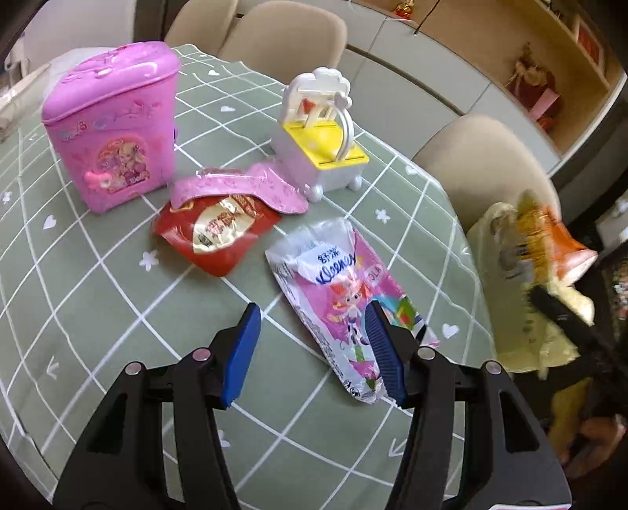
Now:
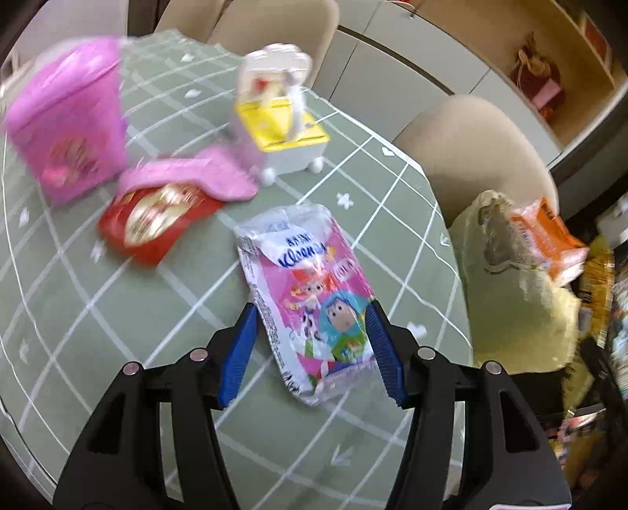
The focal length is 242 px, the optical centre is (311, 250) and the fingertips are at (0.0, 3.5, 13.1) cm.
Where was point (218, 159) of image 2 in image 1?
[270, 175]
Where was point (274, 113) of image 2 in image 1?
[319, 133]
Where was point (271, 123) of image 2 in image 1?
[318, 143]
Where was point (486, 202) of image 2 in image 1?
[496, 214]
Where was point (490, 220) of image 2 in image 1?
[501, 230]
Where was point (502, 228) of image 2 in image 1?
[513, 237]
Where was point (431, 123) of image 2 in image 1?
[445, 142]
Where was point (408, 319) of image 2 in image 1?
[443, 321]
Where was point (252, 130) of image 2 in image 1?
[304, 148]
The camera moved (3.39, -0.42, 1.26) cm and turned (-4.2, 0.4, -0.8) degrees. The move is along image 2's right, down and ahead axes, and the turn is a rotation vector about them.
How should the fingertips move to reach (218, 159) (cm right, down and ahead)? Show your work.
In image 1: (270, 175)
Lens distortion: too large to triangulate
Depth by eye ≈ 14.5 cm
Right of the camera ≈ -6.2 cm
Down from the camera ≈ -6.1 cm
From the fingertips = (right, down, depth) − fingertips = (-6.2, -6.1, 14.5) − (0.0, 3.5, 13.1) = (-6.2, -9.6, 1.4) cm
Between the fingers? no
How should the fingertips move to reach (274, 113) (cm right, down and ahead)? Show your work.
In image 1: (319, 133)
Lens distortion: too large to triangulate
Depth by eye ≈ 15.7 cm
Right of the camera ≈ -2.7 cm
Down from the camera ≈ -10.1 cm
From the fingertips = (right, down, depth) − fingertips = (-2.7, -10.1, 15.7) − (0.0, 3.5, 13.1) = (-2.7, -13.6, 2.6) cm
Between the fingers? no
